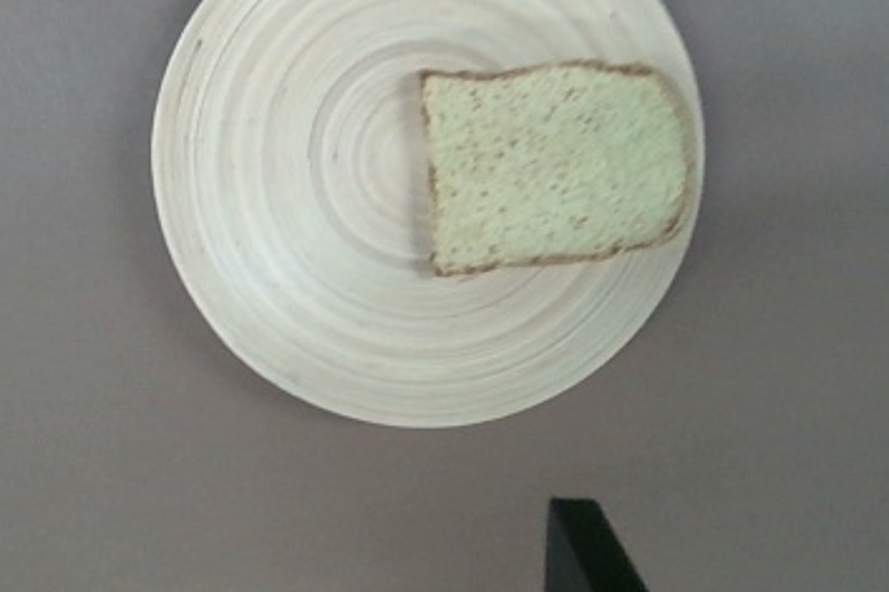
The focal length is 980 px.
- How wide does the bread seen at x=560, y=162 measure? (in inches)
- 5.6 inches
- The bread seen at x=560, y=162 is how far from the plate seen at x=288, y=139? (in inches)
- 6.0 inches
